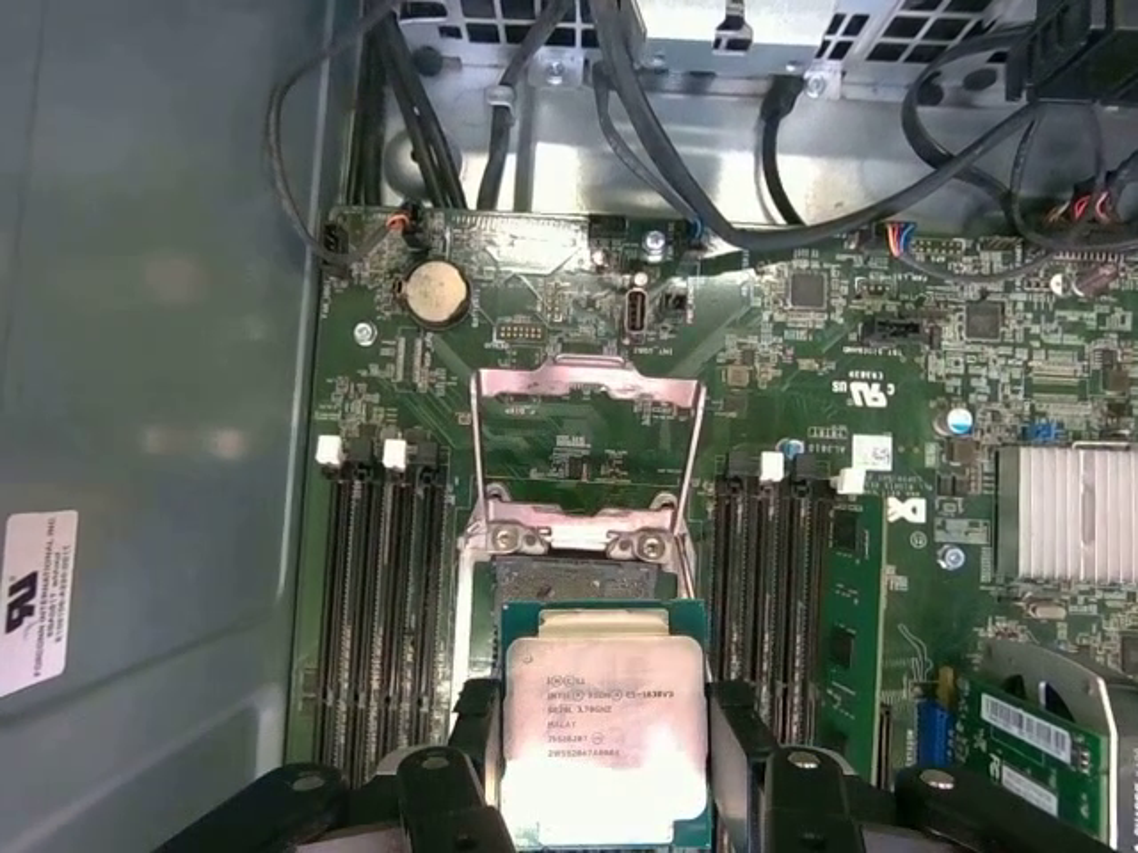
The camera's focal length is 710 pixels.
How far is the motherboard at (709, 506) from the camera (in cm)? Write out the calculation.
Actual span ≈ 25.4 cm
Edge pixels: (304, 491), (1111, 521)
Span in pixels = √((1111 - 304)² + (521 - 491)²) = 808 px
Distance from the camera = focal length · actual span / span in pixels = 710 · 25.4 / 808 = 22.3 cm
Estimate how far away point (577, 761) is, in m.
0.150
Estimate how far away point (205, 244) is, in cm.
16.6
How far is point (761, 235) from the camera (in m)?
0.222
